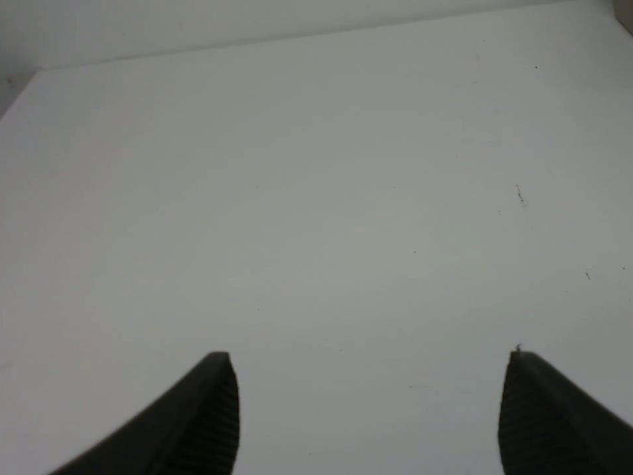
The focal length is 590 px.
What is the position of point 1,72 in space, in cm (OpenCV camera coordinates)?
(-29.5, -15.6, 58.7)

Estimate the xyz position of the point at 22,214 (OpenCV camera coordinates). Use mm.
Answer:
(-195, -15, 413)

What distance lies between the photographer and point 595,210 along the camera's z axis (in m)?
0.329

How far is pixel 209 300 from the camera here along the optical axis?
0.325m

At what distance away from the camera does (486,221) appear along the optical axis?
336 mm

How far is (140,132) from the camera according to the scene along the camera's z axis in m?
0.472

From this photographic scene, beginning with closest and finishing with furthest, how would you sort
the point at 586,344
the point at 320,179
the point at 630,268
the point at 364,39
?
the point at 586,344 → the point at 630,268 → the point at 320,179 → the point at 364,39

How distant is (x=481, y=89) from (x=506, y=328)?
228 millimetres

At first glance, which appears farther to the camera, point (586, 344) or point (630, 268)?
point (630, 268)

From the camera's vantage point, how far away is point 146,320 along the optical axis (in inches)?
12.67

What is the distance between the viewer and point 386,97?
45.5 cm

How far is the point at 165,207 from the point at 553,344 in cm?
25.2

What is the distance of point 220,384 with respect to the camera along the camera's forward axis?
105 millimetres

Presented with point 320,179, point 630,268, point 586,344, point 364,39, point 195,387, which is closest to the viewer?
point 195,387

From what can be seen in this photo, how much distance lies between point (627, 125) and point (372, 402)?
0.859ft

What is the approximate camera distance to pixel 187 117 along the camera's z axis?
47.9 cm

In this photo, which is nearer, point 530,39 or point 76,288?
point 76,288

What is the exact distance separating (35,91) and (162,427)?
0.544m

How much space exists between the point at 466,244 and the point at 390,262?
0.044 metres

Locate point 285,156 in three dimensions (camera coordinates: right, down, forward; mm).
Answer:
(-22, -57, 418)

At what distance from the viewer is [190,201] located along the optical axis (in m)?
0.395

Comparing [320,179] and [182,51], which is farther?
[182,51]

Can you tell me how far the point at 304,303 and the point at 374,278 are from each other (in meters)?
0.040
